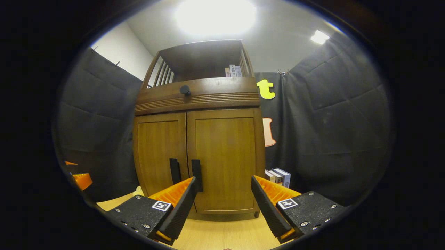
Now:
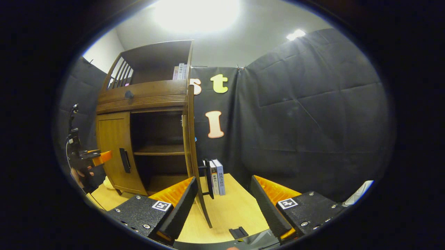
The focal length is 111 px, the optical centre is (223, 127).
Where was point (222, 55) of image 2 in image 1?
[261, 60]
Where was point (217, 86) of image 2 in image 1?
[264, 92]
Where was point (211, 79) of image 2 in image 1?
[257, 84]
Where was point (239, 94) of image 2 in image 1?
[287, 99]
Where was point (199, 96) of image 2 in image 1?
hidden
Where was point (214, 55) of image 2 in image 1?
[253, 60]
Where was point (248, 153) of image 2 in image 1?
[304, 161]
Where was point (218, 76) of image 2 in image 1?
[263, 81]
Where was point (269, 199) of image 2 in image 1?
on the gripper
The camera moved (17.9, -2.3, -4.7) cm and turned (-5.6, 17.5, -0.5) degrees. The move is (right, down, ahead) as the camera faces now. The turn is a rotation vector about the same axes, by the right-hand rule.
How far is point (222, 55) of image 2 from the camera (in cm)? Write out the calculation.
Match in image 1: (261, 60)
Lens distortion: too large to triangulate
Depth by eye ≈ 133.0 cm
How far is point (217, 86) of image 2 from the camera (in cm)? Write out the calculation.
Match in image 1: (264, 92)
Lens distortion: too large to triangulate
Depth by eye ≈ 124.3 cm
